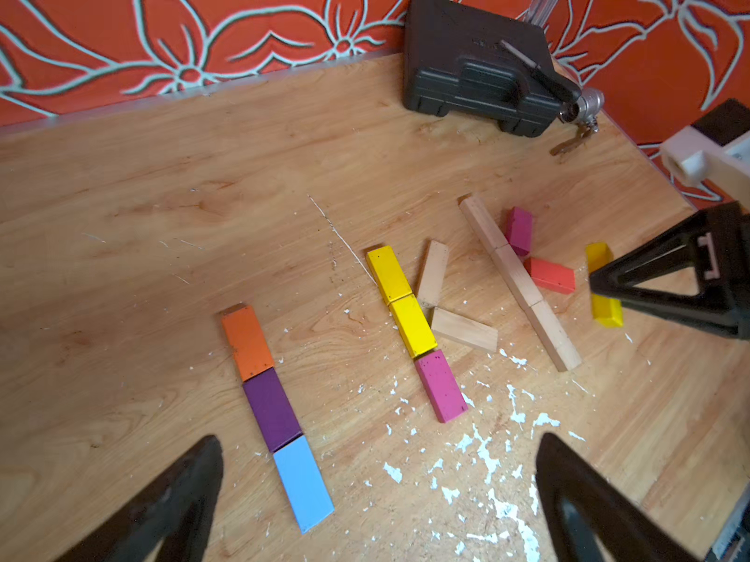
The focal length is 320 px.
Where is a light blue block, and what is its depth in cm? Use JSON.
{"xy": [294, 459], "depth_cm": 26.3}
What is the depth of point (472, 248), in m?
0.404
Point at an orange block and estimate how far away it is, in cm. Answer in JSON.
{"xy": [253, 358], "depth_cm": 28.8}
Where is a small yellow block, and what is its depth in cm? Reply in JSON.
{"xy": [409, 319], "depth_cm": 33.4}
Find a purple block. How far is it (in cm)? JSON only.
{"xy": [278, 424], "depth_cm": 27.1}
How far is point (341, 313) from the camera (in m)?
0.335
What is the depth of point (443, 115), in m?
0.480
